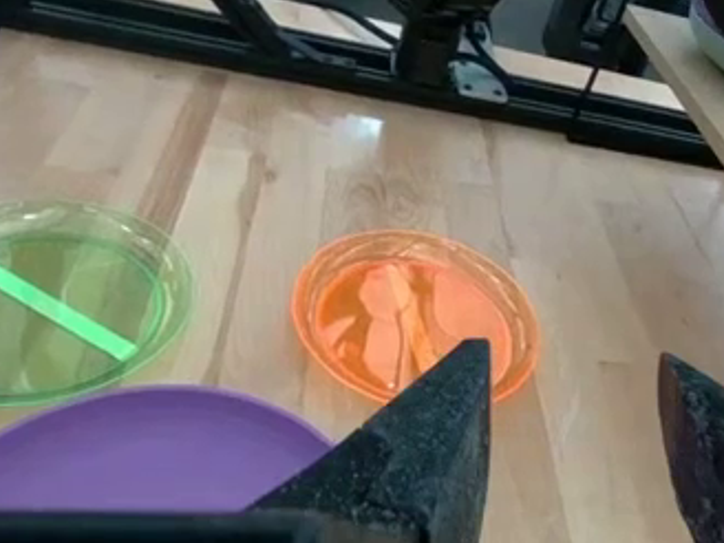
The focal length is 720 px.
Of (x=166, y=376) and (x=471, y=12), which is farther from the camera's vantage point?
(x=471, y=12)

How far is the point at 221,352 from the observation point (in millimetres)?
414

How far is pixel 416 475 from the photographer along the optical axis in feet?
0.218

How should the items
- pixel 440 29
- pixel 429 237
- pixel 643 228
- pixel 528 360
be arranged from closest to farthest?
pixel 528 360 < pixel 429 237 < pixel 643 228 < pixel 440 29

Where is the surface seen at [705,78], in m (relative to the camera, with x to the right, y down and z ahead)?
(0.249, -0.141, 0.484)

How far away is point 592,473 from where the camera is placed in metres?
0.387

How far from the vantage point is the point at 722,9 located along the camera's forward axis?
435 mm

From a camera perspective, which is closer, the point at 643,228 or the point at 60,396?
the point at 60,396

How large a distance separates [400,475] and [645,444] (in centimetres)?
38.8

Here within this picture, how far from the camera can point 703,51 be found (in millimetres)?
526

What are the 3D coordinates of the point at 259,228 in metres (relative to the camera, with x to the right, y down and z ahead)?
(-0.066, -0.029, 0.499)

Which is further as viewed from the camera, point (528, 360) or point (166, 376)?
point (528, 360)

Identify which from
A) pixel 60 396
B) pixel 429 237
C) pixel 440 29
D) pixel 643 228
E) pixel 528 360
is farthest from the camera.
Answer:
pixel 440 29

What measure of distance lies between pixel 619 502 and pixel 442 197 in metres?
0.274

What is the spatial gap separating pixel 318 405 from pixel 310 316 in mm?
63

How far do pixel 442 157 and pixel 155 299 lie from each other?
27.7cm

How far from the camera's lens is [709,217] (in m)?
0.614

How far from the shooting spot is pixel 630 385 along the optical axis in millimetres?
440

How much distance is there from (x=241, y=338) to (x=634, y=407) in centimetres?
24.0

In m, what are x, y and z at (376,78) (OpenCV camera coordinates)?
(0.014, -0.176, 0.655)

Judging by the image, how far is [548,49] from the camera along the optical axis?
290.5cm

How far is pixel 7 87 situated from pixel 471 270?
14.42 inches

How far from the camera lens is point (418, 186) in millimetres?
567
